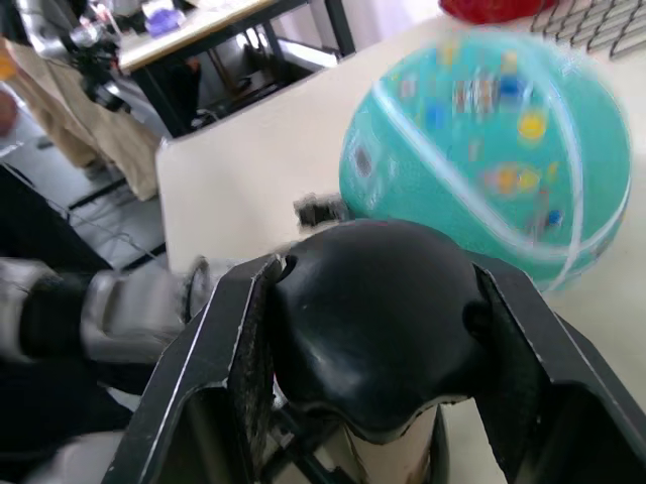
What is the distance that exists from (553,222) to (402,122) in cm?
8.5

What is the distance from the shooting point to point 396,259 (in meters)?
0.072

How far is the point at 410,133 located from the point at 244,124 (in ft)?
1.818

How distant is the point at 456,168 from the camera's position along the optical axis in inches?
7.05

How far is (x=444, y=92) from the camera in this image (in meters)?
0.189

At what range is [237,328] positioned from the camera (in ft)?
0.211

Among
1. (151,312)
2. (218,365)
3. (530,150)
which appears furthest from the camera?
(151,312)

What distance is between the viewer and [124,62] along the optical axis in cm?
130.0

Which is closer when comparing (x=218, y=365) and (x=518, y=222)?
(x=218, y=365)

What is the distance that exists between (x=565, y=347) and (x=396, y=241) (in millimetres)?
33

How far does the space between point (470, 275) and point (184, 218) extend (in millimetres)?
495

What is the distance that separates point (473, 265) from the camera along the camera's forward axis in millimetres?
78

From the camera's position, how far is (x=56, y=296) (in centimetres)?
26.3

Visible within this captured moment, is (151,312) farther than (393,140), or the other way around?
(151,312)

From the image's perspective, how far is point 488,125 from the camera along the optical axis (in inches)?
6.97

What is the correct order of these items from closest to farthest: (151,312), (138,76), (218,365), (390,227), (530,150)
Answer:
(218,365) → (390,227) → (530,150) → (151,312) → (138,76)

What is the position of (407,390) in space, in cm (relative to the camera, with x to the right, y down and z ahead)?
(1.3, 2.3, 6.0)

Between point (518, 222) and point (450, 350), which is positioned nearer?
point (450, 350)

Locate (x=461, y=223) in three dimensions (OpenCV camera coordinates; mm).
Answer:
(66, -8, 183)

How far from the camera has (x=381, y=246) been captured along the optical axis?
75 millimetres

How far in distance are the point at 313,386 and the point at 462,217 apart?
0.140m

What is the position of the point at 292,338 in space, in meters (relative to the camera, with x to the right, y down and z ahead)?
(-0.005, 0.017, 0.068)

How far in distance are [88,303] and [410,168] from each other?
0.226 metres
